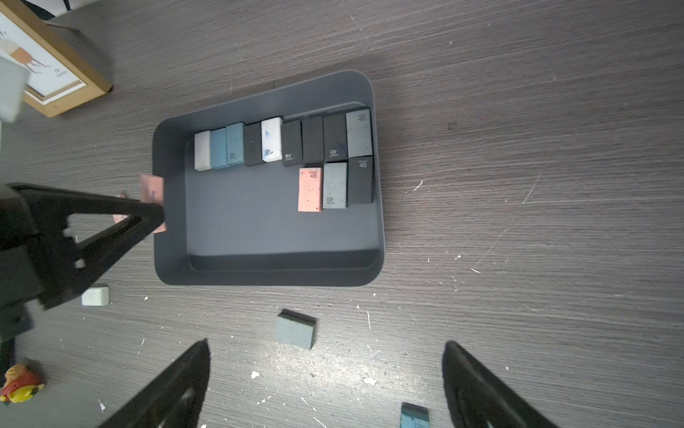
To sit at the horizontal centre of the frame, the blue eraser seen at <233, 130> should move right.
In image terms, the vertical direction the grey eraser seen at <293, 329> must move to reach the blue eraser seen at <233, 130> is up.
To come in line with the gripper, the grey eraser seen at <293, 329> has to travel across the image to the right.
